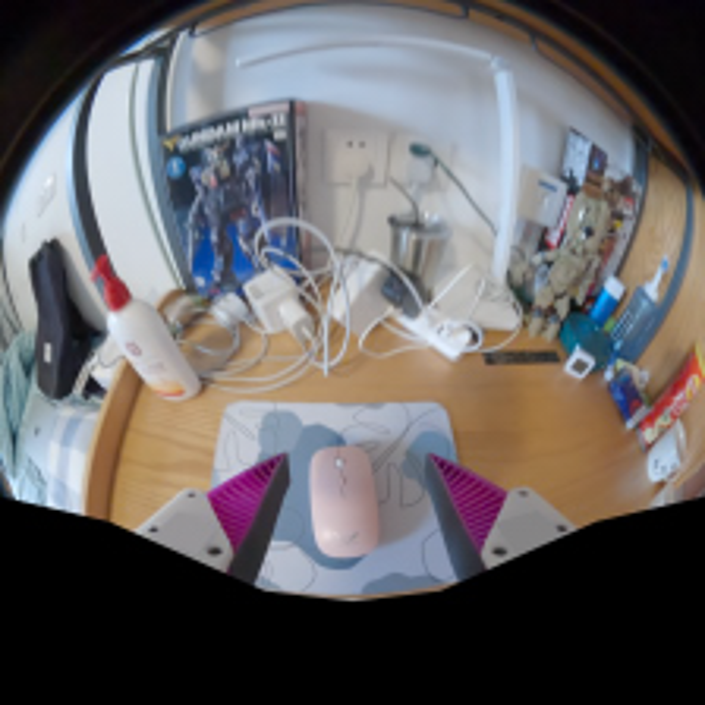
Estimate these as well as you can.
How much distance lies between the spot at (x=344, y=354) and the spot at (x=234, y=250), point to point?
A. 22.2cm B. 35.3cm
A.
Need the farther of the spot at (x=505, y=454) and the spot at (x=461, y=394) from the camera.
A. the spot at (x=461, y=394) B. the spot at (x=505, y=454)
A.
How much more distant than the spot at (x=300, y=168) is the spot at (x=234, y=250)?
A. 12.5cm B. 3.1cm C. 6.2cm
C.
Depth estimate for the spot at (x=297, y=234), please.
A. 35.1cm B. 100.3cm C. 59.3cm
A.
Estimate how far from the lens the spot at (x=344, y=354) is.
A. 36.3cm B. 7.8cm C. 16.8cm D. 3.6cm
A.
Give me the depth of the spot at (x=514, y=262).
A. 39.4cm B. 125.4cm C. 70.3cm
A.
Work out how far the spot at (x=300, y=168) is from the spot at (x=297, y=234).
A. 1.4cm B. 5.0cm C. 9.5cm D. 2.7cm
C.
